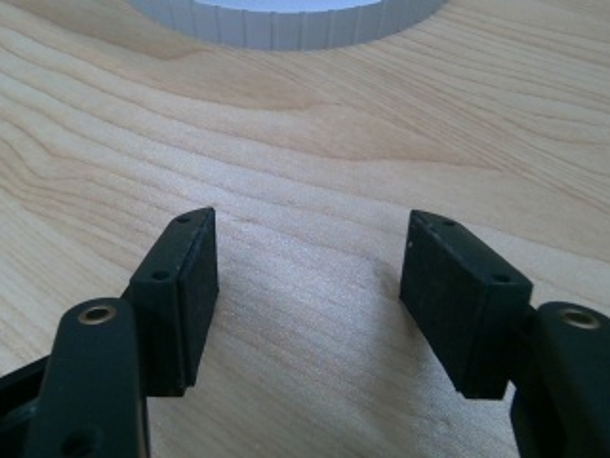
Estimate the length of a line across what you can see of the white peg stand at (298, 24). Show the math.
Real size ≈ 9.8 cm
Opposite edges: (162, 24), (414, 24)
Apparent size = 414 - 162 = 252 px
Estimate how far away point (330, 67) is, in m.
0.15
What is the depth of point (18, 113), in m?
0.14
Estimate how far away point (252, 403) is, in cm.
9.5
